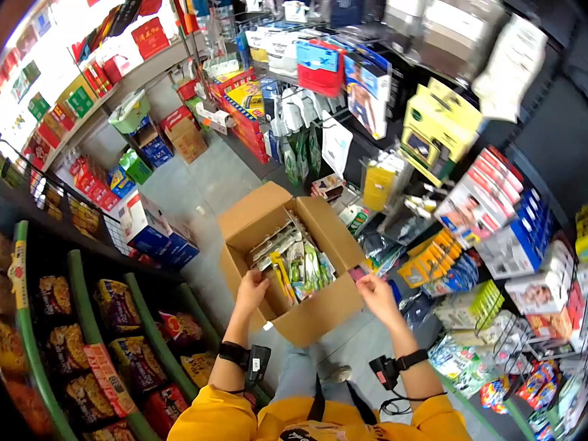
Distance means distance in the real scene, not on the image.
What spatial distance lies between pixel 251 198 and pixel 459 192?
750 millimetres

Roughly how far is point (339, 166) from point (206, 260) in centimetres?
106.1

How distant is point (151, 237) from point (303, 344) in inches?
34.65

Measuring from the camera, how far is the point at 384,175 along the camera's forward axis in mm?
589

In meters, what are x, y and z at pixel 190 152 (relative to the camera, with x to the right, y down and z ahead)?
(-0.848, -0.547, 1.647)

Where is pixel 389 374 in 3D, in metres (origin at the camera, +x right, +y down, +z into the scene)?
(0.162, 0.270, 0.303)

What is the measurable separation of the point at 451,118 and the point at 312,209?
2.034 feet

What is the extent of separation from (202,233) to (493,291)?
68.49 inches

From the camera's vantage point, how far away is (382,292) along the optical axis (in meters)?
0.389

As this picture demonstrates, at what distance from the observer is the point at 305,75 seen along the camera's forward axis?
1.766ft

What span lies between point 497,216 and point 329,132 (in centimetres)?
53.4

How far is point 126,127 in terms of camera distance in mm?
1306

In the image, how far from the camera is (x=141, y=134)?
4.837ft

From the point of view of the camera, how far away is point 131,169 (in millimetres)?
1553

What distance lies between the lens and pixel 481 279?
2.030 ft

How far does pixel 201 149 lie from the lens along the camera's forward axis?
5.770 ft

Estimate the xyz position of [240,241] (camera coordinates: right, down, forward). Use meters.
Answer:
(-0.205, 0.081, 0.859)

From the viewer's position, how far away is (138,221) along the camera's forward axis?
0.935 meters
